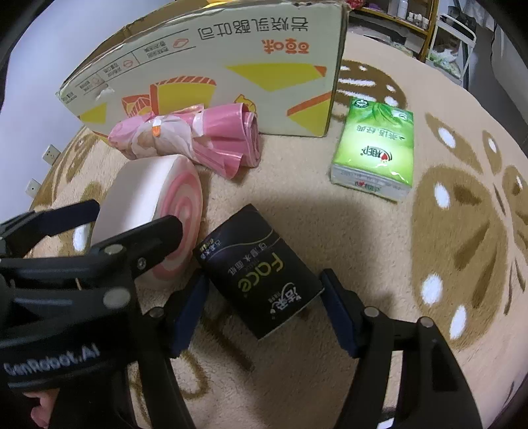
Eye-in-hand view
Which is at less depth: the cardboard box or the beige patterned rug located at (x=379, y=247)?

Looks like the cardboard box.

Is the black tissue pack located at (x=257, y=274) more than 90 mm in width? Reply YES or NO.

NO

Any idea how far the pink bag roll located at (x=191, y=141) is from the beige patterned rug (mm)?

Best guess: 137 mm.

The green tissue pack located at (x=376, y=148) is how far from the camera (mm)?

108 mm.

